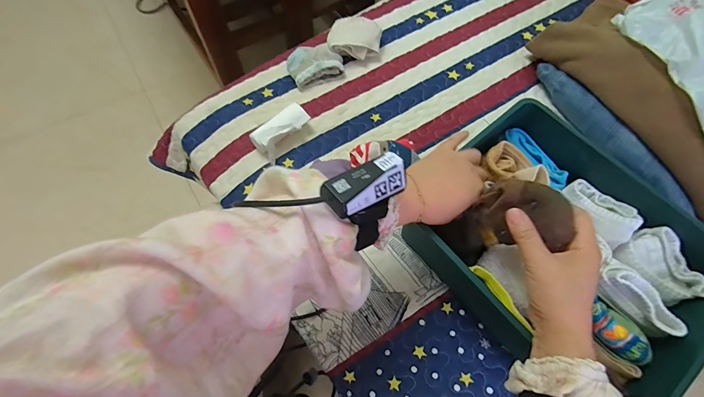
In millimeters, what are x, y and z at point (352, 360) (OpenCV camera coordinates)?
(1, 200, 425)

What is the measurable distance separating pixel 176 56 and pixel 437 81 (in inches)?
40.56

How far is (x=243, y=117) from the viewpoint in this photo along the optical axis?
0.576 m

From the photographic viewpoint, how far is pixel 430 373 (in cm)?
40.9

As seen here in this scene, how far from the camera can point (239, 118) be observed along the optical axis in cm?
57.4

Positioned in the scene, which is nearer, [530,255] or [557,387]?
[557,387]

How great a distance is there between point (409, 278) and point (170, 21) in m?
1.378

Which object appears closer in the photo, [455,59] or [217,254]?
[217,254]

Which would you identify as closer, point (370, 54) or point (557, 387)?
point (557, 387)

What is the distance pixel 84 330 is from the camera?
0.169 meters

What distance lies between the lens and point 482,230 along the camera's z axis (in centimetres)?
43.6

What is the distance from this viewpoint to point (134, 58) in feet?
4.081

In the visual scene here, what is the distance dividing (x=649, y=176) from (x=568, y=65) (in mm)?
207

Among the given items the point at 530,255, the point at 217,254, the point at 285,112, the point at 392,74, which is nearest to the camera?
the point at 217,254

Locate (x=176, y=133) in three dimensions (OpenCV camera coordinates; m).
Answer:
(-0.307, -0.113, 0.599)

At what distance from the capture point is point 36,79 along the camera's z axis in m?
1.196

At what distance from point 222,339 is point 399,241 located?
275 mm

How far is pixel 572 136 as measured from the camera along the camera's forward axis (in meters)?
0.441

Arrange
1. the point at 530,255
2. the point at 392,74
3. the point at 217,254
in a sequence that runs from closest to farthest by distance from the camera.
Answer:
the point at 217,254 < the point at 530,255 < the point at 392,74

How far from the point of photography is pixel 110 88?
1200 mm

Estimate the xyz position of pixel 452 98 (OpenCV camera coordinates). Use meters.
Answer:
(0.170, -0.169, 0.579)

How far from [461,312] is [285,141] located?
35.3 cm

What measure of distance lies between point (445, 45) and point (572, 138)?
0.301 metres
